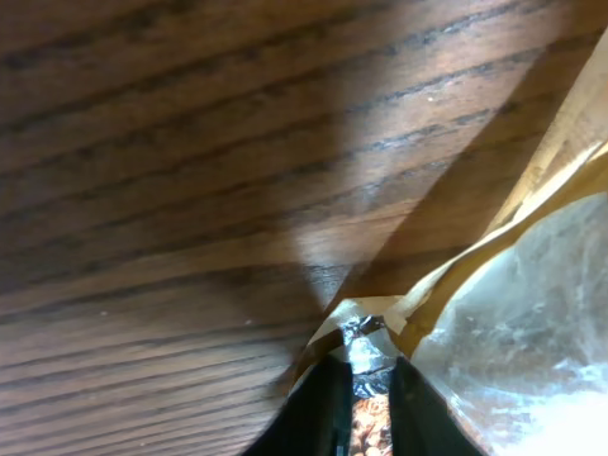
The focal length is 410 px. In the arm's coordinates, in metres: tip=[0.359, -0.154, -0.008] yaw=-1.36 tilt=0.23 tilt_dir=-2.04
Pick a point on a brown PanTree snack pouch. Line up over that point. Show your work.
Brown PanTree snack pouch: at (582, 333)
Spot straight below the gripper: (361, 374)
Gap right in the image ≈ 0.046 m
Gap up in the image ≈ 0.014 m
Image right, in the arm's axes = (cos(yaw), sin(yaw)) = (cos(-1.36), sin(-1.36)) = (0.209, -0.978)
Image up, in the arm's axes = (-sin(yaw), cos(yaw)) = (0.978, 0.209)
Move = gap right × image right + gap up × image up = 0.046 × (0.209, -0.978) + 0.014 × (0.978, 0.209) = (0.023, -0.042) m
Goal = tip + move = (0.359, -0.154) + (0.023, -0.042) = (0.382, -0.196) m
Length of the move = √(0.023² + (-0.042)²) = 0.048 m
Lined up before moving (within 0.02 m)? 0.048 ≥ 0.02, so no
